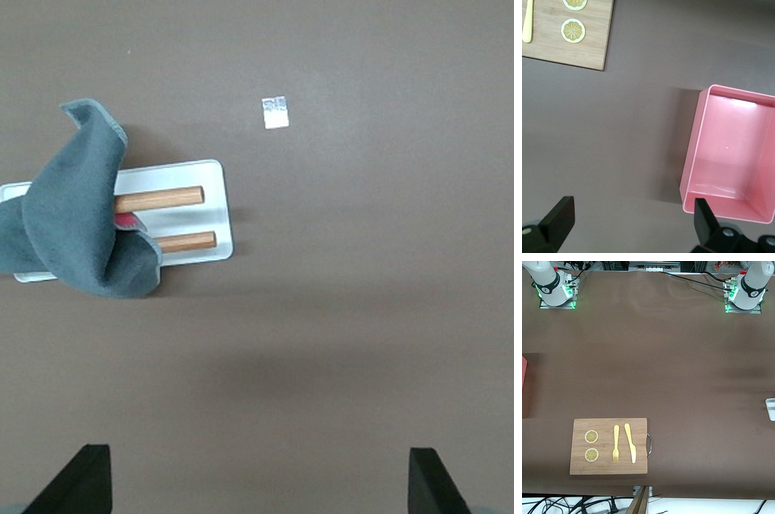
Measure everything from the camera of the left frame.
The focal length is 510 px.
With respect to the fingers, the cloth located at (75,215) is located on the left.
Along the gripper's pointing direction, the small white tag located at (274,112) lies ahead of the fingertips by 38 cm.
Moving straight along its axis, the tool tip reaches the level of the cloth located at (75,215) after 24 cm.
